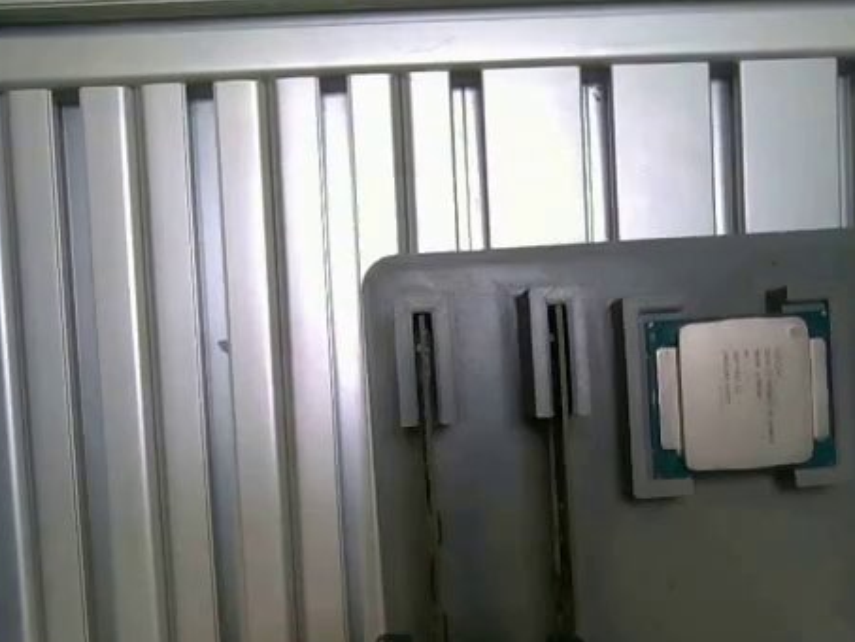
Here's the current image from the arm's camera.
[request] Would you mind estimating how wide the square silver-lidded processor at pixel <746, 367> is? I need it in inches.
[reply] Looks like 1.5 in.
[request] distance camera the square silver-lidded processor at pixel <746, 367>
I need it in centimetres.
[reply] 20.9 cm, roughly.
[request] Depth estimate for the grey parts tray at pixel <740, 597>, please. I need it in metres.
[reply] 0.225 m, roughly.
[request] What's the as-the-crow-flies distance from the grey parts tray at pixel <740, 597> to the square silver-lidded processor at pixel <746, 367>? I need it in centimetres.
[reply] Close to 7.1 cm.
